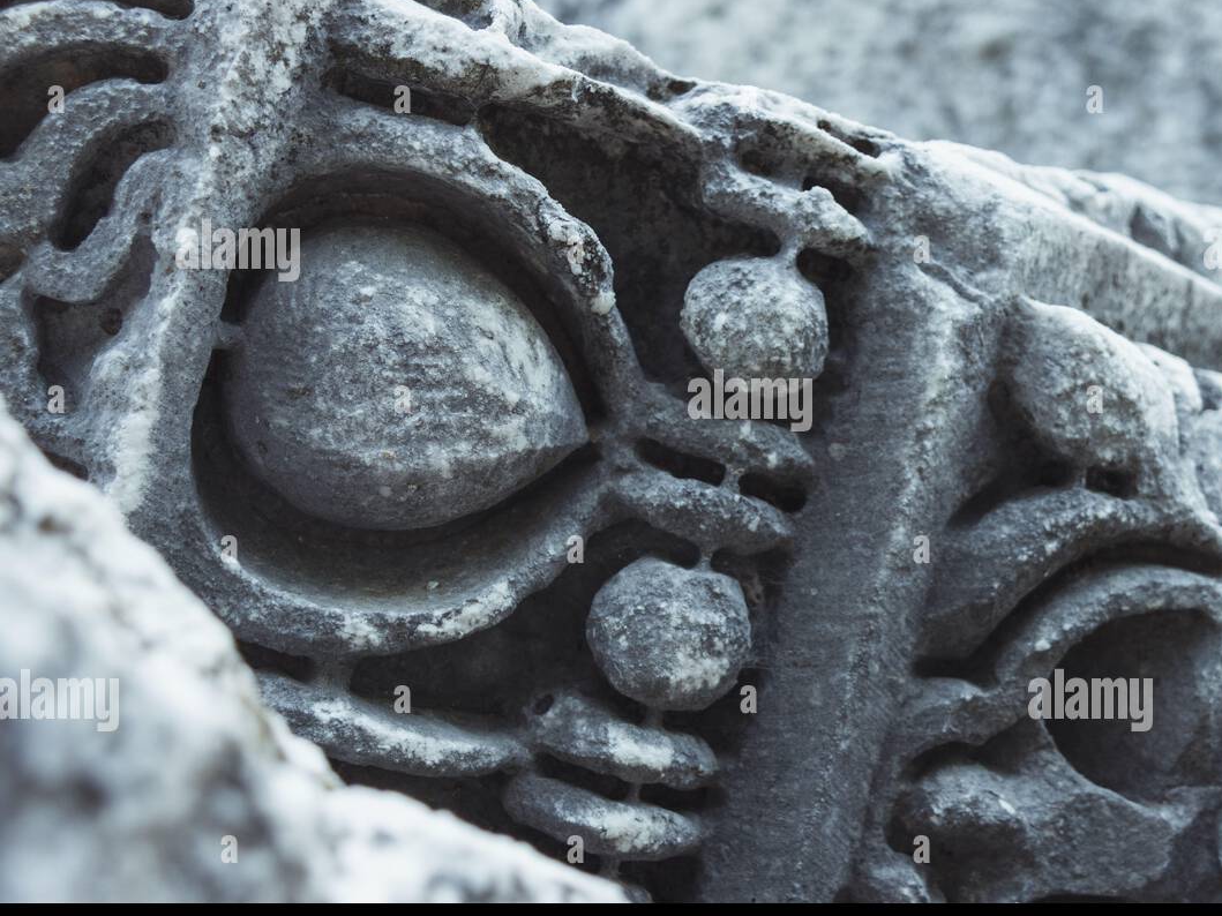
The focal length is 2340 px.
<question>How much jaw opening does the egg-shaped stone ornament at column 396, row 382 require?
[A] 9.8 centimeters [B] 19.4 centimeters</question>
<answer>[A] 9.8 centimeters</answer>
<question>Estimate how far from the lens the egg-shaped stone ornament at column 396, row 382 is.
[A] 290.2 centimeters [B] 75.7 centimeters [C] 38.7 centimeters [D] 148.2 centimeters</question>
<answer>[B] 75.7 centimeters</answer>
